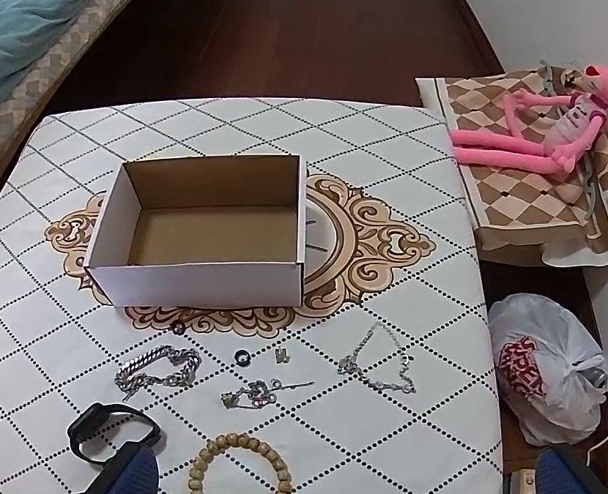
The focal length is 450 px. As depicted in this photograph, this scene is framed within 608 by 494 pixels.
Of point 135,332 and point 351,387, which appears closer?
point 351,387

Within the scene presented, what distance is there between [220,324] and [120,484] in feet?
1.002

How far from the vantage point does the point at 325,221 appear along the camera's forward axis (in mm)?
452

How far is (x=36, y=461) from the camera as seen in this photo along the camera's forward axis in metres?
0.310

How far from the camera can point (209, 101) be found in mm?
571

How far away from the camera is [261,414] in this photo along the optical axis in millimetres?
341

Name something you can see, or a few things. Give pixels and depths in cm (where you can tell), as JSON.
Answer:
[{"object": "pink plush toy", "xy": [554, 126], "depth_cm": 78.9}, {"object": "black band", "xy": [86, 427]}, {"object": "wooden bead bracelet", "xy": [239, 443]}, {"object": "silver chain bracelet", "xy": [156, 371]}, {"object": "white plastic bag", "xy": [546, 369], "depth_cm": 62.2}, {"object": "small tangled chain", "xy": [262, 391]}]

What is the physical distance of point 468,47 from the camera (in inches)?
60.97

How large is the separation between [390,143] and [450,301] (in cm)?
21.6

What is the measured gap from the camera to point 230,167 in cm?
41.9

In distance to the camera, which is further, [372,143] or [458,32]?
[458,32]

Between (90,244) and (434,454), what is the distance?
331 mm

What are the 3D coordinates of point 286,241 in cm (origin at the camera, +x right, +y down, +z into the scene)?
(-1.7, -0.6, 43.5)

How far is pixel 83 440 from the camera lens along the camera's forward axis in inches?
12.41

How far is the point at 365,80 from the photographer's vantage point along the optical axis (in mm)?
1362

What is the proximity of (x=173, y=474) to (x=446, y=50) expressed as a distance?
1.633 m

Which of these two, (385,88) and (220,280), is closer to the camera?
(220,280)

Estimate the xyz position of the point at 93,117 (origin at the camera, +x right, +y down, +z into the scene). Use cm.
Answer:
(-29.4, -18.9, 56.6)
